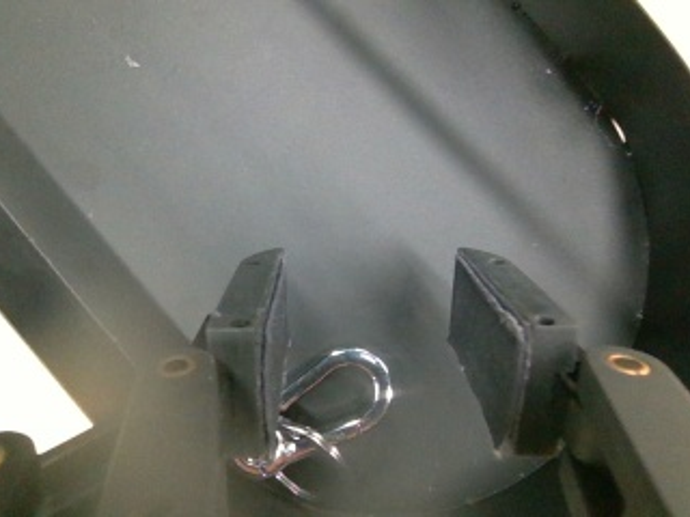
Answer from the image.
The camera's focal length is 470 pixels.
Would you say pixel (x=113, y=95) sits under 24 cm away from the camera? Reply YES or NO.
YES
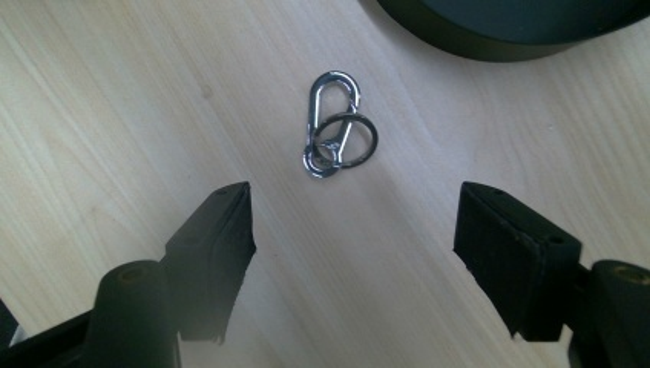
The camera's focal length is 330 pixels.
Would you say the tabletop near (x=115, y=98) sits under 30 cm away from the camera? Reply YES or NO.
YES
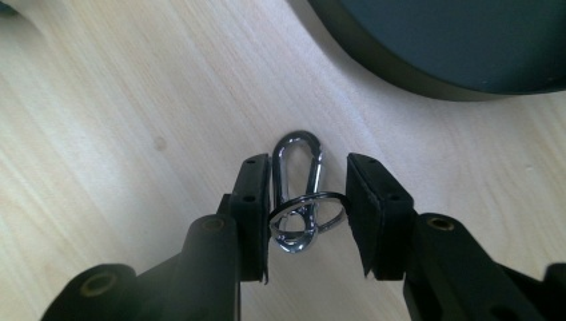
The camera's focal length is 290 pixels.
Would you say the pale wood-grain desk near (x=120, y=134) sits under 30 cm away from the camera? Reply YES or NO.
YES
